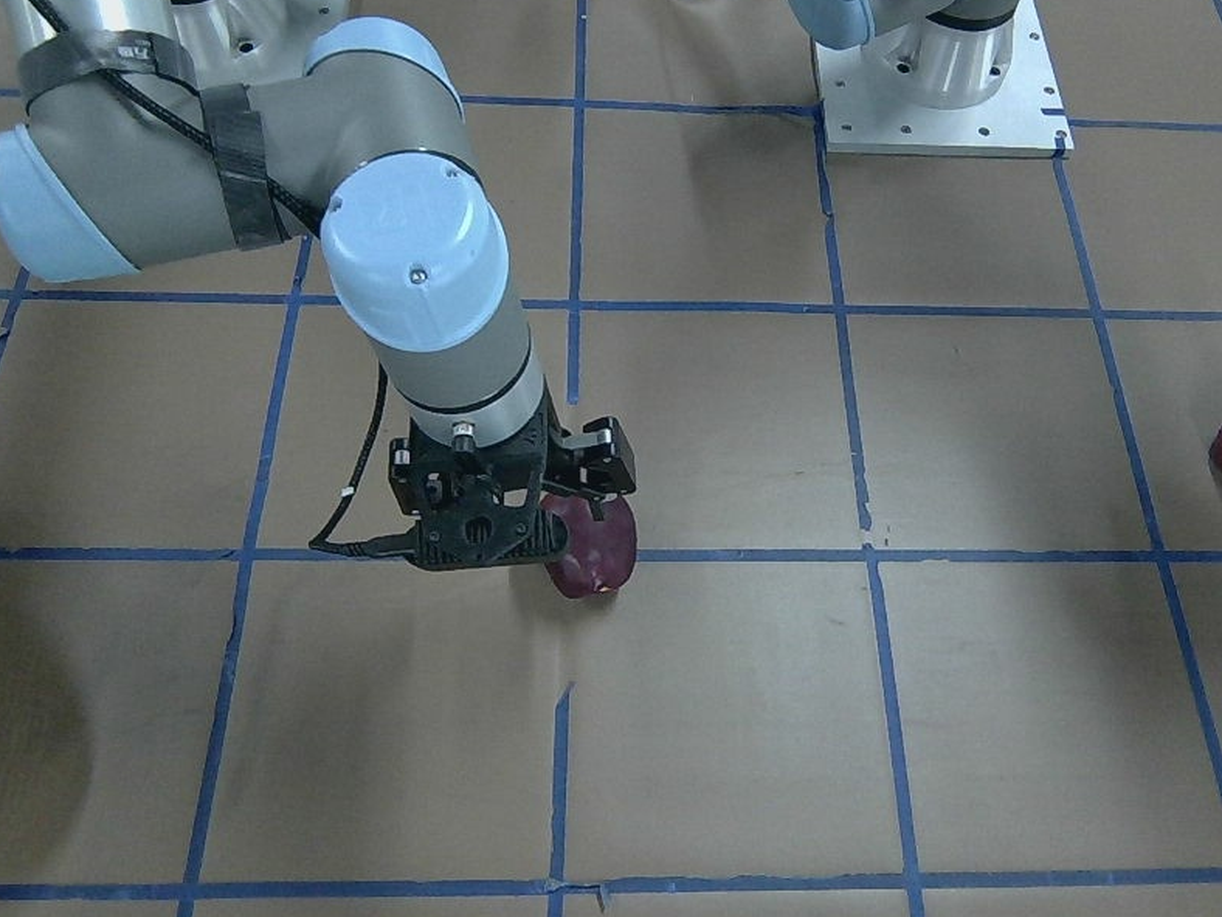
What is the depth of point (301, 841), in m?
0.743
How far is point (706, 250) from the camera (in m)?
1.004
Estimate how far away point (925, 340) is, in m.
0.971
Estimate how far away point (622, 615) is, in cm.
83.2
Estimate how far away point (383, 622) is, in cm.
82.2
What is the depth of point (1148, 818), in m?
0.771
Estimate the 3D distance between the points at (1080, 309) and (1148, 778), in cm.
41.3
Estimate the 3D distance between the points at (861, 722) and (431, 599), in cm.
33.7
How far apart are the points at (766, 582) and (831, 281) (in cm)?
29.9
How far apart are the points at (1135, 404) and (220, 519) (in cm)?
77.7
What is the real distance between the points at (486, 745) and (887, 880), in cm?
29.5
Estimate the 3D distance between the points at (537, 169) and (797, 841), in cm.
63.8
